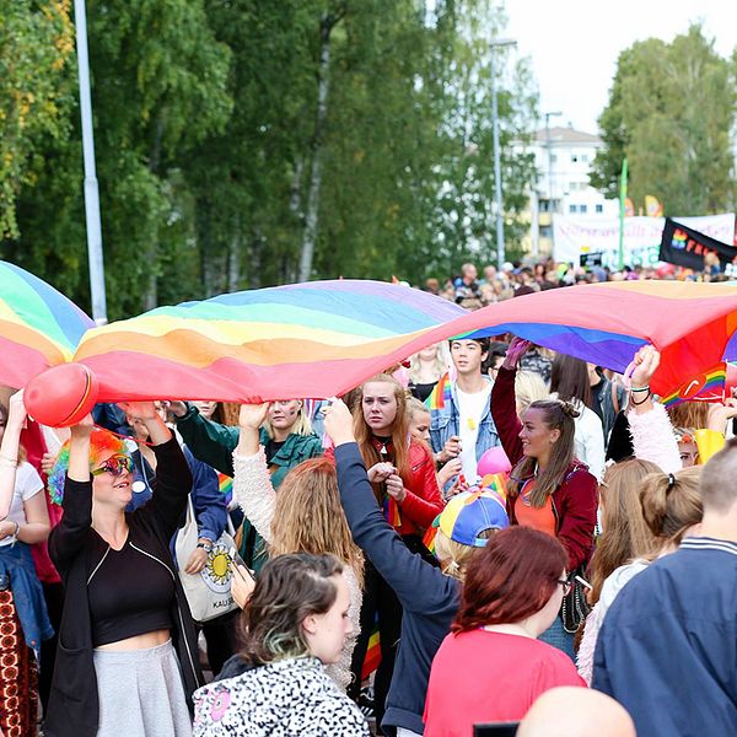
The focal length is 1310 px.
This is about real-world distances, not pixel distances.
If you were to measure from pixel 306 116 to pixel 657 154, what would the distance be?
32.5 m

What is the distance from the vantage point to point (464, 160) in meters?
42.6

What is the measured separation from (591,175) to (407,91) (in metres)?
41.2

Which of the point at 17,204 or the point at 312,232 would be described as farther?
the point at 312,232

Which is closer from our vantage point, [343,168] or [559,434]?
[559,434]

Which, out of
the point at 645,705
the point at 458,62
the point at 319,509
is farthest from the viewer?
the point at 458,62

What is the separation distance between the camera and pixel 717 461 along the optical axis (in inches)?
136

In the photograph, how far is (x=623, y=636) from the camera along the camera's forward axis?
3.45 metres

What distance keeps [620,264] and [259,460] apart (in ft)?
74.6

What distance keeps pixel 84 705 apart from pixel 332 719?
1678 mm

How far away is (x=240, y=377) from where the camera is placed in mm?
4910

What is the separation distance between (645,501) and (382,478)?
1683 millimetres

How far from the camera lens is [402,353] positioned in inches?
192

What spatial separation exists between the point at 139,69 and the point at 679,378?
61.6 feet

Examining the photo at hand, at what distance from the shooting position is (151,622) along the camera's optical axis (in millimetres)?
4965

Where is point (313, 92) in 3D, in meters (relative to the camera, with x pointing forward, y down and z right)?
(28.45, -5.99, -1.19)

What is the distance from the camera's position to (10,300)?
221 inches

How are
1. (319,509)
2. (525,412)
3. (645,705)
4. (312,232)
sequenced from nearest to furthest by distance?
1. (645,705)
2. (319,509)
3. (525,412)
4. (312,232)

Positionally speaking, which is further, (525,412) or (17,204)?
(17,204)

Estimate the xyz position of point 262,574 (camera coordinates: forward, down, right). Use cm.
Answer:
(380, 60, -31)

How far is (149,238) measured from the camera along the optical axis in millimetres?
23766

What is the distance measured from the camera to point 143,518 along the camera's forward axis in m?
5.16

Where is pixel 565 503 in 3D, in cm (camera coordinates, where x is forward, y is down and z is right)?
(561, 58, 84)
